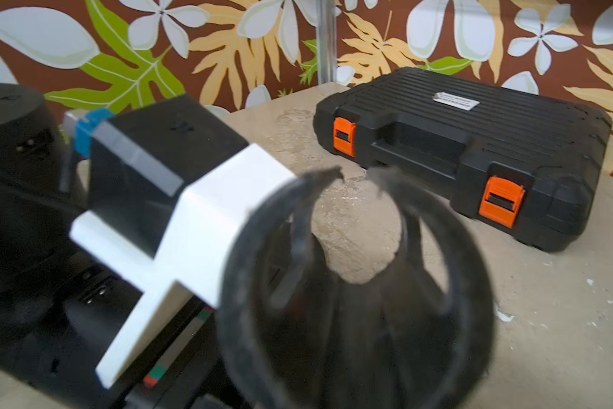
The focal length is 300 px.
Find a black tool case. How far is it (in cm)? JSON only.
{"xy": [502, 149], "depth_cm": 34.5}
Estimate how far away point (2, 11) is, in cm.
39.6
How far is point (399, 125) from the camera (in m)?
0.426
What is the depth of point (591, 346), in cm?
24.6
